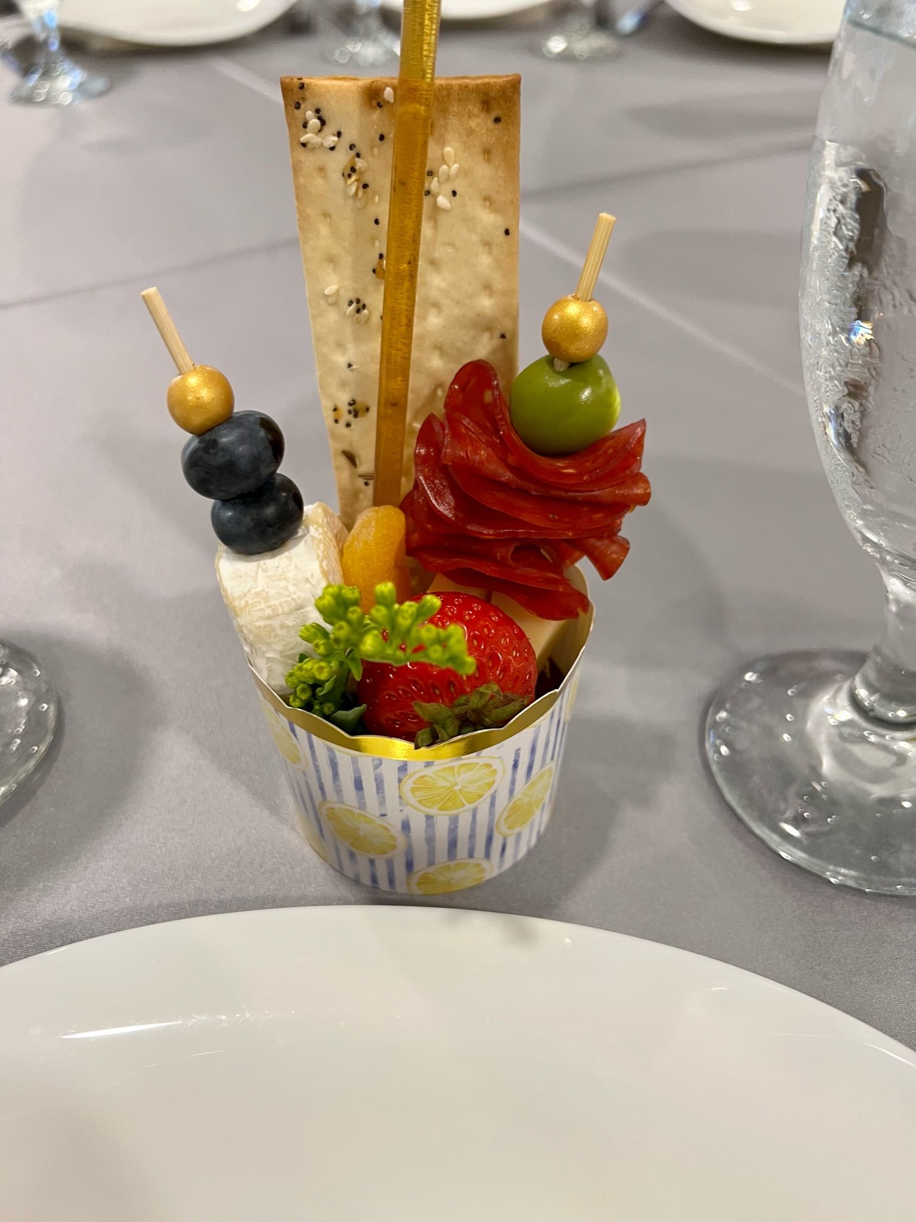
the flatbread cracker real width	41 mm
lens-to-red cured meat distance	268 mm
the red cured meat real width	43 mm
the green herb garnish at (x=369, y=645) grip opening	29 mm
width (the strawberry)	33 mm
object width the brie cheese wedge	21 mm
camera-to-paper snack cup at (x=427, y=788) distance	259 mm
